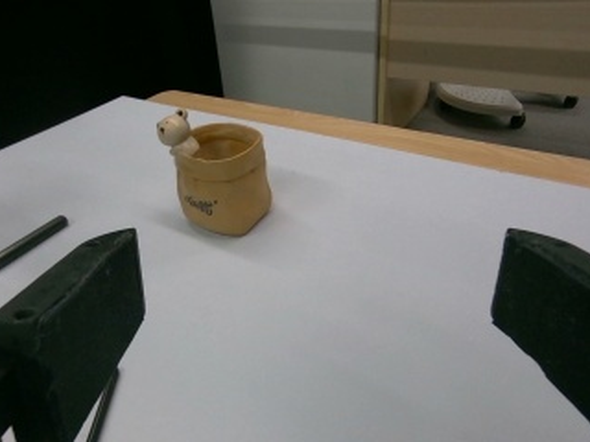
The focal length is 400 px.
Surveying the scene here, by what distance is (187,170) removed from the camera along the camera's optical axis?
1.055ft

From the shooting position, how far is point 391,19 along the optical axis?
4.584 feet

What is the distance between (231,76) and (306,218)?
1591 mm

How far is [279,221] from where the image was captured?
36.6 cm

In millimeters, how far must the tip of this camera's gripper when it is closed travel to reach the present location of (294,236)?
234

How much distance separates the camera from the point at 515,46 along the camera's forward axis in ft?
4.165

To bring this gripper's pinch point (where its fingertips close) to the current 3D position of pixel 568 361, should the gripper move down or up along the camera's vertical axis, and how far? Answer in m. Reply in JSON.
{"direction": "down", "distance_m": 0.021}

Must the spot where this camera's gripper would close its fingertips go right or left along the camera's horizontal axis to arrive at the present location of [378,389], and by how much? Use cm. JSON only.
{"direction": "right", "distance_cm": 4.3}

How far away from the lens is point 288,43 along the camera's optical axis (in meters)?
1.582

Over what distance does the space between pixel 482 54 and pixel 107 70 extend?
3.984 ft

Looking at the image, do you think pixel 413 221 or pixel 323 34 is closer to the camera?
pixel 413 221

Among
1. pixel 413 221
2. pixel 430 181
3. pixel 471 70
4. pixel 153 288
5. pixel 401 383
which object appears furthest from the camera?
pixel 471 70

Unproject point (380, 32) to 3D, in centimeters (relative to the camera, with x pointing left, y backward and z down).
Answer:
(-30.2, -142.4, -66.9)

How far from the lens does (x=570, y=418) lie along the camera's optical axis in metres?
0.211

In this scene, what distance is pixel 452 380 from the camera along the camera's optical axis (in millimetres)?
232

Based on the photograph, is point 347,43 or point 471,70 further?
point 347,43

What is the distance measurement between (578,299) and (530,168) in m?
0.416

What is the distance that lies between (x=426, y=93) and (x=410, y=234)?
191.1 centimetres

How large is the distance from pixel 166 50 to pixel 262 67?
0.421 m

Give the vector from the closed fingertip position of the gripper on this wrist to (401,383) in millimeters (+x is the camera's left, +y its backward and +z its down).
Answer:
(-56, -120, 88)

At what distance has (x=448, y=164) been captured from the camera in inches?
16.68

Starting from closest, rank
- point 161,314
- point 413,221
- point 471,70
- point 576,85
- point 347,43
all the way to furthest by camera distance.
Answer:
1. point 161,314
2. point 413,221
3. point 576,85
4. point 471,70
5. point 347,43

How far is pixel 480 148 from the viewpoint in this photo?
48.1 cm

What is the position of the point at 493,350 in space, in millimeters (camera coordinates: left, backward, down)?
(-120, -245, 79)

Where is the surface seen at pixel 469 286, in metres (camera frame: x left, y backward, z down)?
(-0.123, -0.288, 0.047)

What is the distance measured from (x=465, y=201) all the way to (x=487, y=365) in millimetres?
171

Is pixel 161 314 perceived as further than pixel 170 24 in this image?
No
